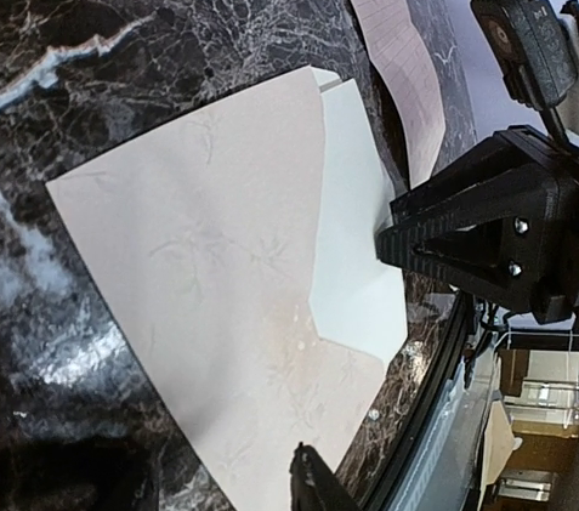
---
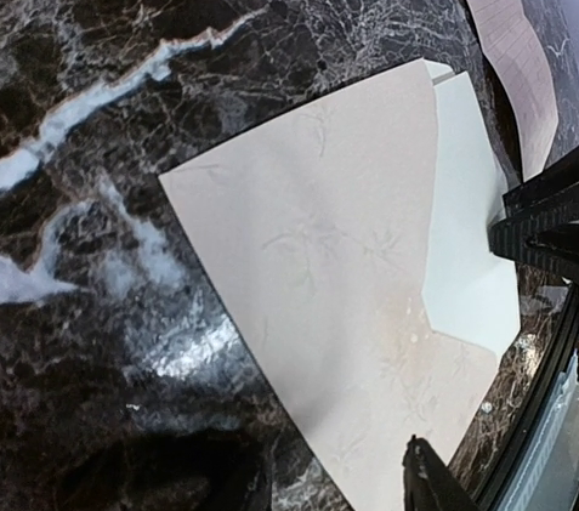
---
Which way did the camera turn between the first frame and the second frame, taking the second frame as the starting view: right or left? right
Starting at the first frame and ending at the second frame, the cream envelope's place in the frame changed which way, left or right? right
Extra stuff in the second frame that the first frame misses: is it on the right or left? left
